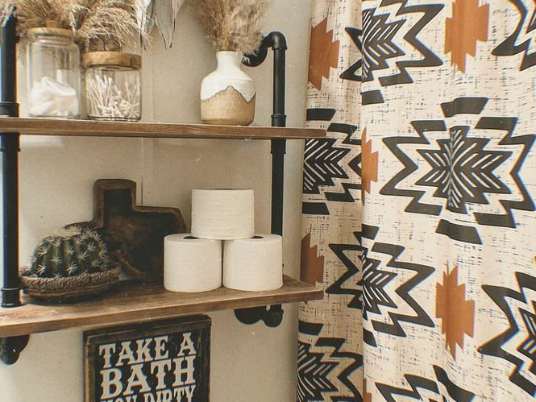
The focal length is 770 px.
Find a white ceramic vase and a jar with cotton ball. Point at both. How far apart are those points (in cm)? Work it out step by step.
White ceramic vase: at (228, 93), depth ≈ 148.1 cm
Jar with cotton ball: at (53, 72), depth ≈ 134.4 cm
Difference across the image ≈ 30.3 cm
Depth difference = 148.1 - 134.4 = 13.7 cm
Distance = √(difference across the image² + depth difference²) = √(30.3² + 13.7²) = 33.3 cm
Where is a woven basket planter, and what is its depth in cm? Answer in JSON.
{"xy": [68, 286], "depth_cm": 134.6}
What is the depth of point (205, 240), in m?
1.482
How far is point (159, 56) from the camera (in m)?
1.571
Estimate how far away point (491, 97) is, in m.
1.336
